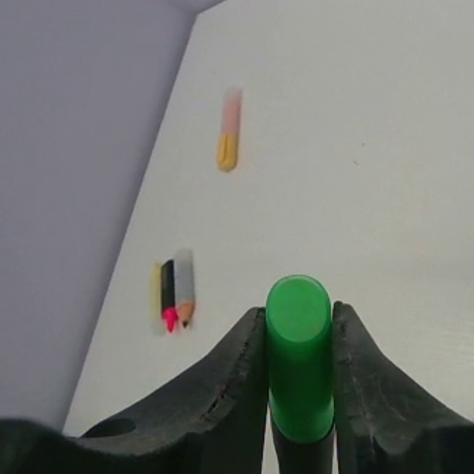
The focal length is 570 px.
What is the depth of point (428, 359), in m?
0.401
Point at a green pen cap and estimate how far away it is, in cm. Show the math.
Pixel: (298, 305)
Edge pixels: (298, 276), (301, 442)
Span in the image = sqrt((301 - 298)**2 + (442 - 276)**2) = 166 px
Real span ~ 4.2 cm
Distance = focal length * real span / span in the image = 570 * 4.2 / 166 = 14.4 cm
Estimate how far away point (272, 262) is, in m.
0.561
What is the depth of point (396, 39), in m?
0.533
